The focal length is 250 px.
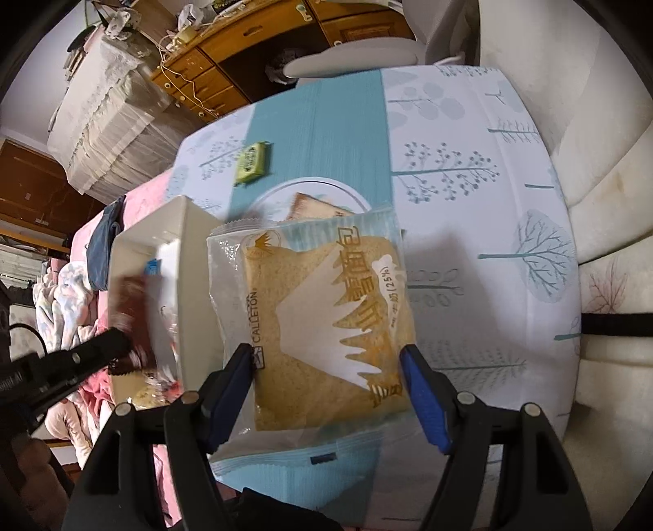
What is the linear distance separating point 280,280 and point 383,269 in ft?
0.176

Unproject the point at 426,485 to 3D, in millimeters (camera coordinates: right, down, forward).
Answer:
(111, 227, 195)

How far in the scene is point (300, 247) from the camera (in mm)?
136

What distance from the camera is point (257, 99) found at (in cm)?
103.0

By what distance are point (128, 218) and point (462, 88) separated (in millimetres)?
1085

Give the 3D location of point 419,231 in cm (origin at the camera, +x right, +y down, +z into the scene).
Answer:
(9.4, -5.2, 24.1)

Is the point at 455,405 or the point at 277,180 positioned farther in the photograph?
the point at 277,180

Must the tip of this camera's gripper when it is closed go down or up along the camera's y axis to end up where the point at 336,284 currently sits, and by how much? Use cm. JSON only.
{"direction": "up", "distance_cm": 3.5}

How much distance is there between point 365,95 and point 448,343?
0.343 metres

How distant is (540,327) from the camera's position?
0.599ft

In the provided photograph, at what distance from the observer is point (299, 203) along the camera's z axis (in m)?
0.279

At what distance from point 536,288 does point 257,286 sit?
0.843ft

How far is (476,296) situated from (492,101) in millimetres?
279

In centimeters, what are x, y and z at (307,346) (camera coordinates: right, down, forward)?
(-1.0, 3.1, 11.8)

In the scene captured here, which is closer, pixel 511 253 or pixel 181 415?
pixel 181 415

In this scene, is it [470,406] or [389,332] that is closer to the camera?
[470,406]

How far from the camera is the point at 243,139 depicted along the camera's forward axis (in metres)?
0.354

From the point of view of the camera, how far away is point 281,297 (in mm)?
126

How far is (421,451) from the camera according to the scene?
0.206 metres

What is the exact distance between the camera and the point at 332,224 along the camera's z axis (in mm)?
140

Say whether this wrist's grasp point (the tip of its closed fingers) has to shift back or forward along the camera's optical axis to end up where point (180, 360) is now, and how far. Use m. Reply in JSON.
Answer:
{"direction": "forward", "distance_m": 0.087}

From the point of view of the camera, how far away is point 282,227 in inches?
5.57

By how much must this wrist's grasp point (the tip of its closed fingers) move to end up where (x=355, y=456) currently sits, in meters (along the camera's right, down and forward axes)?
(0.029, 0.157, 0.099)

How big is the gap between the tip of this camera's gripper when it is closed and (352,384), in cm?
2.3

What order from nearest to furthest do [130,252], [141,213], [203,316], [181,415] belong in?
[181,415]
[203,316]
[130,252]
[141,213]

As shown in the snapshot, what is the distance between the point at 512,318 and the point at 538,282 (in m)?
0.050

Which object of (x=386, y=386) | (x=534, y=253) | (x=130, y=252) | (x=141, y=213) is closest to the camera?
(x=386, y=386)
